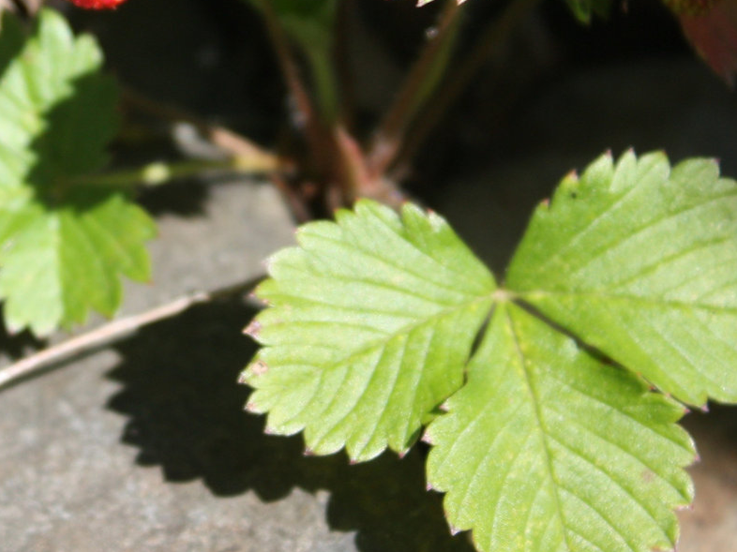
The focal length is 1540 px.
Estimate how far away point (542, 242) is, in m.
0.177
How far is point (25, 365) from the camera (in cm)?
18.6
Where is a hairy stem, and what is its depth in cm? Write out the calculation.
Pixel: (415, 88)
Endpoints: (375, 169), (458, 2)
Span in the image = sqrt((458 - 375)^2 + (169 - 2)^2) = 186 px
Physical span: about 2.5 cm
Depth = focal length * physical span / span in the image = 1540 * 2.5 / 186 = 20.7 cm
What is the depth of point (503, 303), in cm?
17.6
